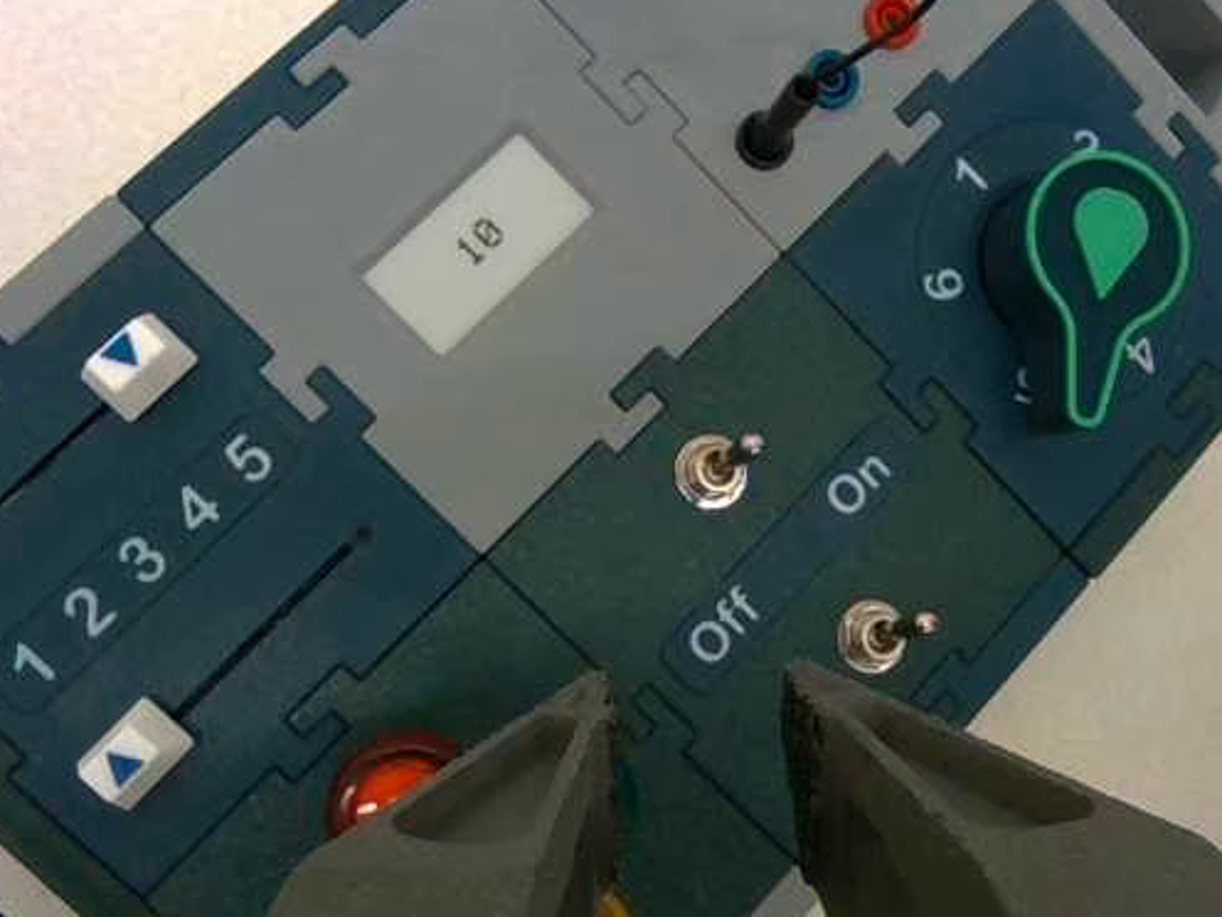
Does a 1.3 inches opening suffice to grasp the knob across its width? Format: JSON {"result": false}
